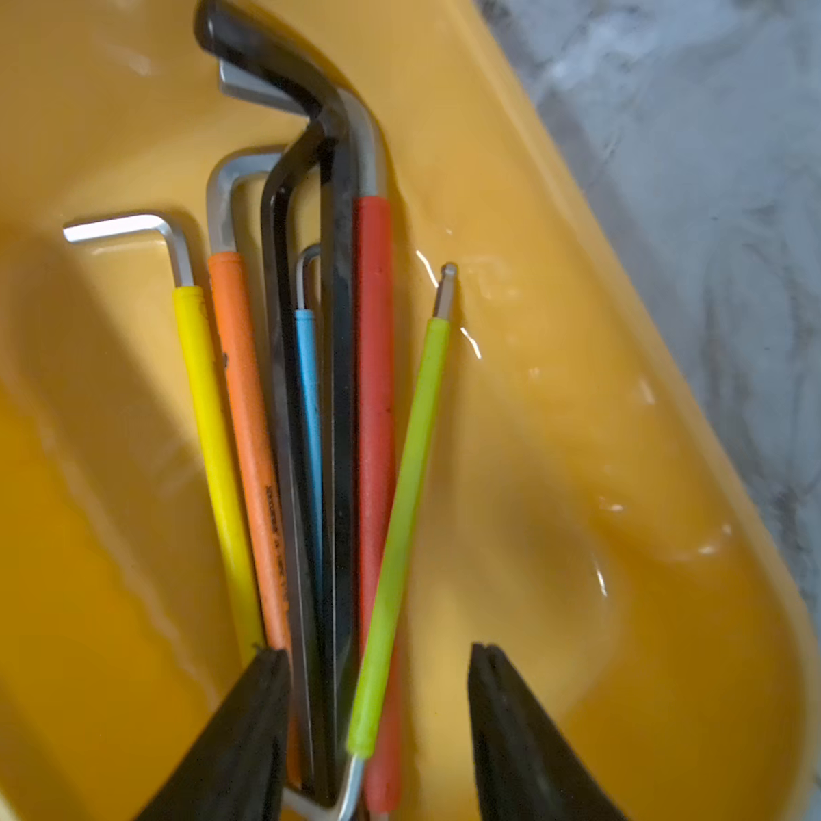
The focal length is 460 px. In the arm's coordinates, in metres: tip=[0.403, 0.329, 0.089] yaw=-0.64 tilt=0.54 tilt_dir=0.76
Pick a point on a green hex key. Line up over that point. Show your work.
Green hex key: pixel (404, 513)
Where the gripper would land: (370, 602)
Offset right in the picture ~ 0.010 m
Offset up in the picture ~ 0.024 m
Picture right, in the arm's axes = (cos(yaw), sin(yaw)) = (cos(-0.64), sin(-0.64)) = (0.802, -0.597)
Picture up, in the arm's axes = (-sin(yaw), cos(yaw)) = (0.597, 0.802)
Move = offset right * picture right + offset up * picture up = 0.010 * (0.802, -0.597) + 0.024 * (0.597, 0.802) = (0.022, 0.013) m
Target = tip + move = (0.403, 0.329) + (0.022, 0.013) = (0.425, 0.342) m
Distance to move = sqrt(0.022**2 + 0.013**2) = 0.026 m
Lined up to begin with (within 0.02 m)? 0.026 >= 0.02, so no
